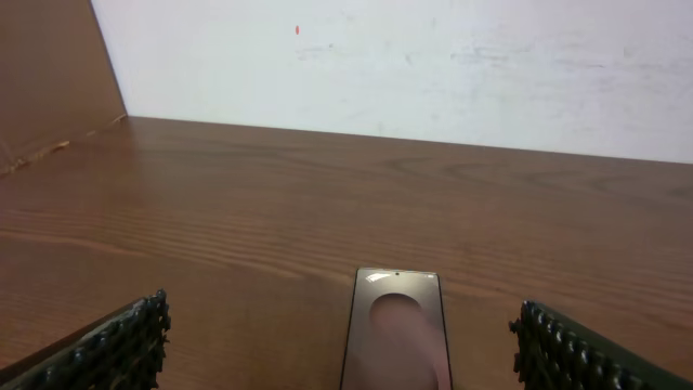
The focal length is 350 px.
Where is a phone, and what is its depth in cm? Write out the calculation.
Location: (395, 352)
Opposite edges: (349, 329), (444, 329)
Apparent size = 444 − 349 = 95 px
Real size ≈ 7.9 cm
Depth = focal length × real size ÷ apparent size = 350 × 7.9 ÷ 95 = 29.1 cm
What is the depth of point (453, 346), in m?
0.277
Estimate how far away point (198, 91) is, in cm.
63.4
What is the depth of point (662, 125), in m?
0.553
